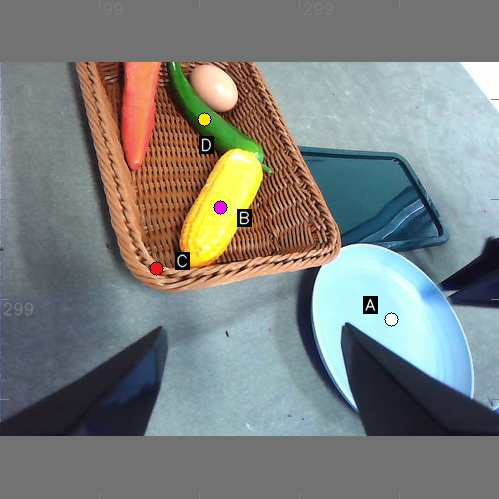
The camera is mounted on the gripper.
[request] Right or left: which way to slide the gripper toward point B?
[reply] Left
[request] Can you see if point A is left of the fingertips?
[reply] No
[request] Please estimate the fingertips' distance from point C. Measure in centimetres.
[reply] 13.4 centimeters
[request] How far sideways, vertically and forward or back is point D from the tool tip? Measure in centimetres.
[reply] Left: 5.5 centimeters, up: 6.9 centimeters and forward: 29.9 centimeters
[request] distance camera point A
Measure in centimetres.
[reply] 40.0 centimeters
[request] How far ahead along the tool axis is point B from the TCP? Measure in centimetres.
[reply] 19.2 centimeters
